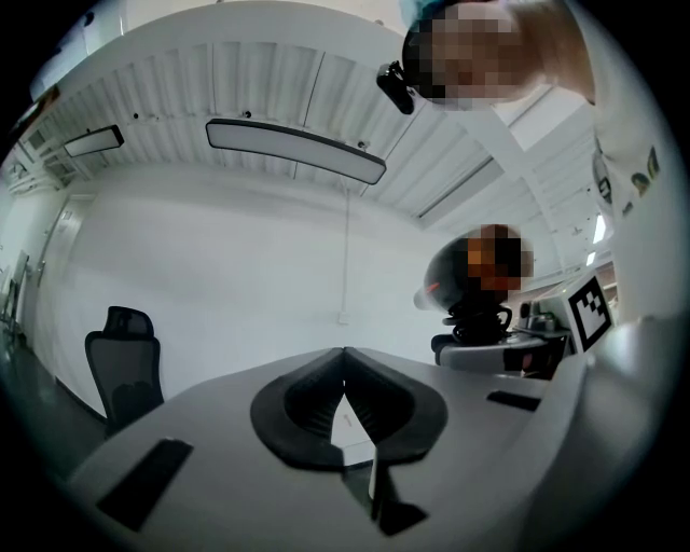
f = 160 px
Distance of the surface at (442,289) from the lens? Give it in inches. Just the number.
5.9
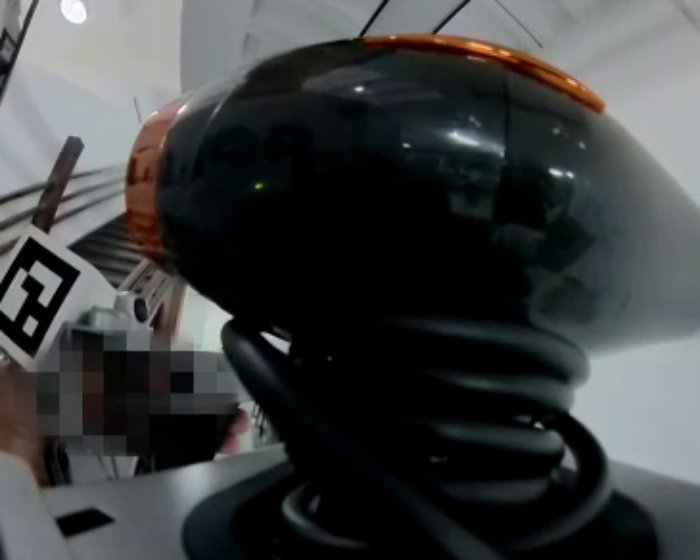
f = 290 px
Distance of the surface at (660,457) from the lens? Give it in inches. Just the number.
12.1
